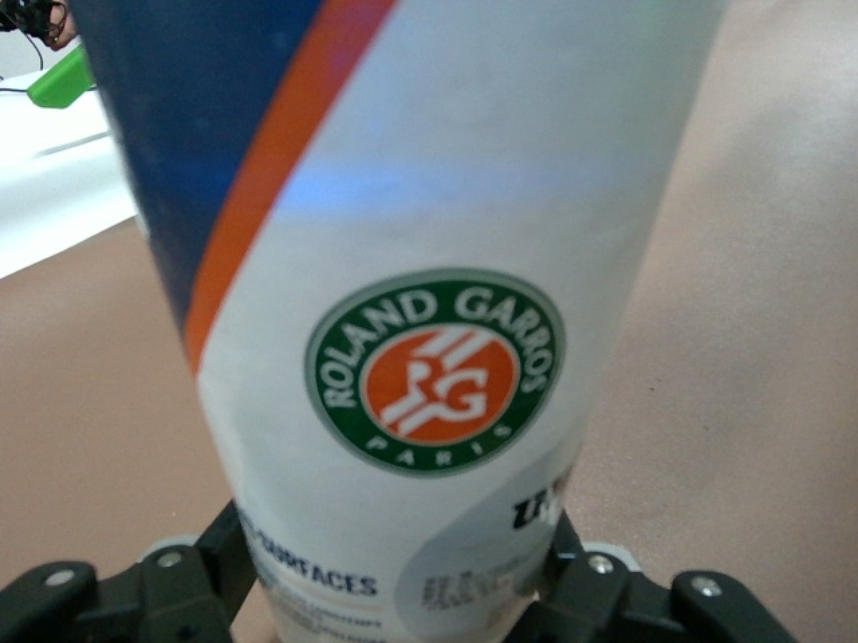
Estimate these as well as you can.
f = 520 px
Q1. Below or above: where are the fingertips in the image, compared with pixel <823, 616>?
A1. Above.

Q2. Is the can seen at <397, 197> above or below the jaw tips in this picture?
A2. Above.

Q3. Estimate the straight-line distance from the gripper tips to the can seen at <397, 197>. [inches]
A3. Approximately 5.3 in.

